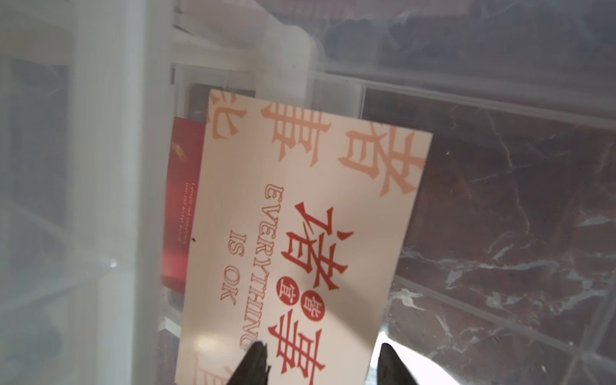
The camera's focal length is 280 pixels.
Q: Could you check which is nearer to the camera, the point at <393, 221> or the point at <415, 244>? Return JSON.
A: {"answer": "point at <393, 221>"}
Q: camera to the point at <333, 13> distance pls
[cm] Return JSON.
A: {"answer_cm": 18.1}
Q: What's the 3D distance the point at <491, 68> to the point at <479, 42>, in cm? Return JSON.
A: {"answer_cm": 1.5}
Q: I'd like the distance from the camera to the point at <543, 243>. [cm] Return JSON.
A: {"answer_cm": 13.7}
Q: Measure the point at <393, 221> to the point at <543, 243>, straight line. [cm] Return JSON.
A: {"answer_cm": 10.4}
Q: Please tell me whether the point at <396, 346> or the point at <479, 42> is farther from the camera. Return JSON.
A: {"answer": "point at <396, 346>"}
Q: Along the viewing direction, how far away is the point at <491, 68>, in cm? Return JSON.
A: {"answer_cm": 14.3}
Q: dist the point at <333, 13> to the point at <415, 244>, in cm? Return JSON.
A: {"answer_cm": 14.8}
